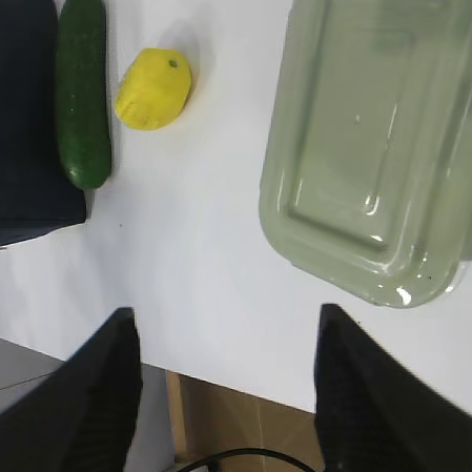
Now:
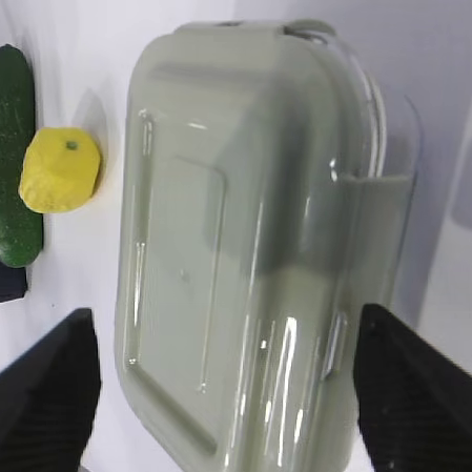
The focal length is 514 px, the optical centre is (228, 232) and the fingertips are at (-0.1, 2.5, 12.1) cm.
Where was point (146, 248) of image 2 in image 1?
[314, 110]
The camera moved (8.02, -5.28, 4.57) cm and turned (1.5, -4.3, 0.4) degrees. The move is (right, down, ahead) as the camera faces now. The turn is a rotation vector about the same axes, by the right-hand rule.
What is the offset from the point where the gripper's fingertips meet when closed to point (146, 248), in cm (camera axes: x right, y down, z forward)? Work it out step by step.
In image 1: (314, 110)
Lens distortion: small
With the camera's turn undone = (314, 110) rotated by (-1.5, 4.3, -0.4) degrees = (353, 122)
Disparity in x = 353 - 146 = 207 px
Pixels from centre = 353 - 228 = 125 px
Depth = (focal length · move right - pixels from centre · move ahead) / disparity = (514 · 8.02 - 125 · 4.57) / 207 = (4122.28 - 571.25) / 207 = 3551.03 / 207 = 17.2 cm
Right of the camera = (x - centre x) · depth / focal length = (146 - 228) · 17.2 / 514 = -2.7 cm
Down from the camera = (y - centre y) · depth / focal length = (248 - 232) · 17.2 / 514 = 0.5 cm
From the fingertips = (right, down, depth) - fingertips = (-2.7, 0.5, 17.2) - (-0.1, 2.5, 12.1) = (-2.6, -2.0, 5.1) cm
Between the fingers? no
